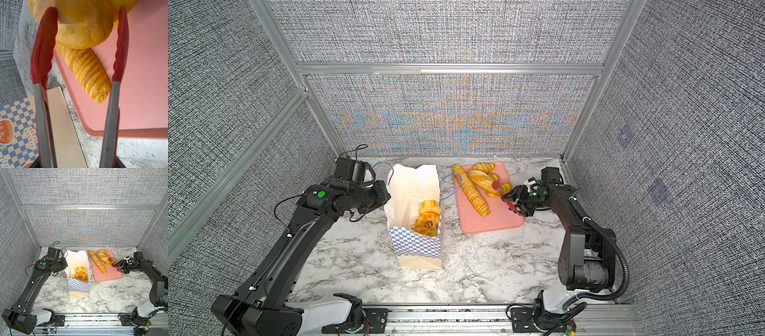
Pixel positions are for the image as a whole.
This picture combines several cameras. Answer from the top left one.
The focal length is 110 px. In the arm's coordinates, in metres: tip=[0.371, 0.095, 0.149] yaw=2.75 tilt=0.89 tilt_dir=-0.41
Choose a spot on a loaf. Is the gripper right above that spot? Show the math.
Loaf: pixel (84, 25)
Where the gripper would land: (145, 106)
Offset right in the picture ≈ -0.052 m
Offset up in the picture ≈ 0.097 m
Picture right, in the arm's axes = (cos(yaw), sin(yaw)) = (cos(2.75), sin(2.75)) = (-0.924, 0.382)
Picture up, in the arm's axes = (-sin(yaw), cos(yaw)) = (-0.382, -0.924)
Move = offset right × picture right + offset up × picture up = -0.052 × (-0.924, 0.382) + 0.097 × (-0.382, -0.924) = (0.011, -0.109) m
Goal = tip + move = (0.371, 0.095) + (0.011, -0.109) = (0.382, -0.014) m
Distance to move = √(0.011² + (-0.109)²) = 0.110 m
Lined up (within 0.02 m)? 0.110 ≥ 0.02, so no
